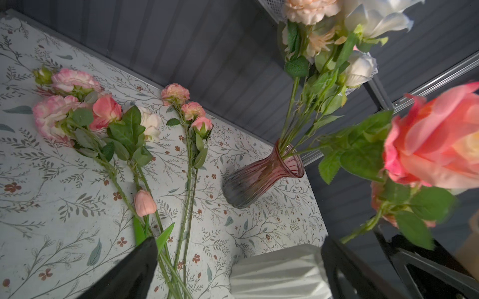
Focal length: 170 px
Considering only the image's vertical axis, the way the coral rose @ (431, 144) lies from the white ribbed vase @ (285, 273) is up.
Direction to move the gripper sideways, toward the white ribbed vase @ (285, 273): right.
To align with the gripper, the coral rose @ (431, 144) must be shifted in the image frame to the left.
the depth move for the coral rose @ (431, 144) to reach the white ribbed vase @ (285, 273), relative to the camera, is farther
